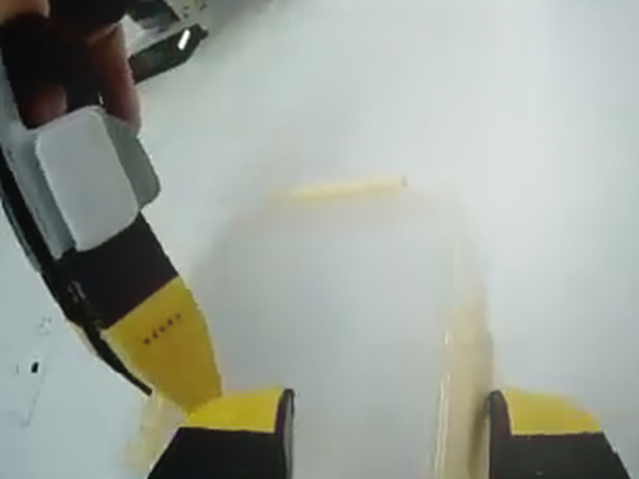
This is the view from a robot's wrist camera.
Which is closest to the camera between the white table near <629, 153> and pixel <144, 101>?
the white table near <629, 153>

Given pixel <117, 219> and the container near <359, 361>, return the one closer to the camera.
pixel <117, 219>

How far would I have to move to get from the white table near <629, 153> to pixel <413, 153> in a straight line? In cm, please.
13.5 centimeters

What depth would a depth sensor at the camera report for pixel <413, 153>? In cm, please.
27.1 centimeters

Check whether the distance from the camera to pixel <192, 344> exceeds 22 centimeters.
no

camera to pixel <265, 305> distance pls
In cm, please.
25.4 centimeters

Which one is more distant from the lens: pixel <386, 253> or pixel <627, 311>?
pixel <386, 253>

